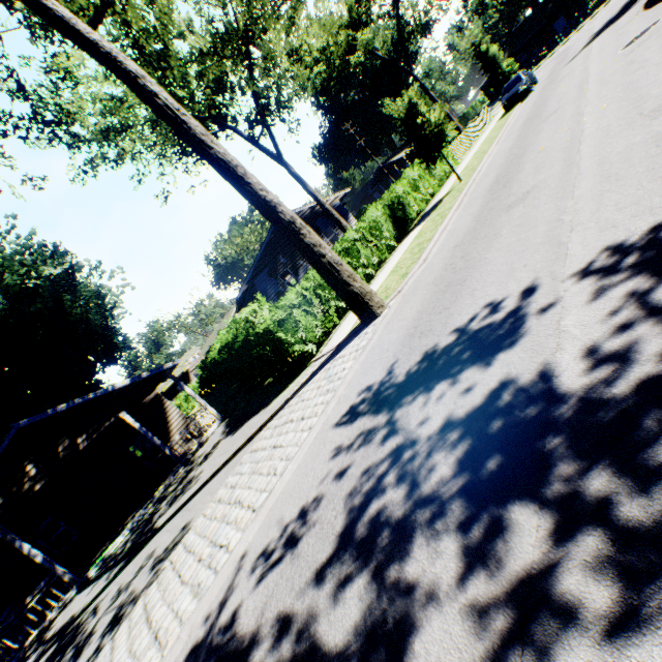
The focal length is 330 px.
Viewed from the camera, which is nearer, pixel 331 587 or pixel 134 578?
pixel 331 587

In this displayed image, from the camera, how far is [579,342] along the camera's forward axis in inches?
130

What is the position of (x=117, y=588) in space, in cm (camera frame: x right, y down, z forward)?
(-565, 680, 876)

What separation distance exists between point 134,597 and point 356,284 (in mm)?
8967

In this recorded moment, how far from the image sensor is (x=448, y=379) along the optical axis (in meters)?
4.53

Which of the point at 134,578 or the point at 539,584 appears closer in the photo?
the point at 539,584

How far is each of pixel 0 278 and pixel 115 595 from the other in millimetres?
18434

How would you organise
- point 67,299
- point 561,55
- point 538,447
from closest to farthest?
1. point 538,447
2. point 67,299
3. point 561,55

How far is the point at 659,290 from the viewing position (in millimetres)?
3061

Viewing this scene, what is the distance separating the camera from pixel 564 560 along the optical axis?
2.09 meters

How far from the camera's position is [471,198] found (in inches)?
486

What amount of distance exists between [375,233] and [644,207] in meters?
12.3

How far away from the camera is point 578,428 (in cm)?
266

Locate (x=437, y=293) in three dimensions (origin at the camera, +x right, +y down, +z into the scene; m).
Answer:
(2.36, -0.84, 7.37)

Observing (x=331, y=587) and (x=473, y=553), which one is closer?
(x=473, y=553)

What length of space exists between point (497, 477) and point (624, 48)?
1725 centimetres

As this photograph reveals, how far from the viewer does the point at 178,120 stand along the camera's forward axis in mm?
8180

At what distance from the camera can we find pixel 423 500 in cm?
329

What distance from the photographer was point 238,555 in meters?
5.17

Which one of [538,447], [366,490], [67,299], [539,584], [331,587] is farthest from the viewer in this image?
[67,299]

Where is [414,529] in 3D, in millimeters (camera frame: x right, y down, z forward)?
(783, 1863, 3113)

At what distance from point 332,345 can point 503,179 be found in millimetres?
7748

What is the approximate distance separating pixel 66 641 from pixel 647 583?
41.9 feet
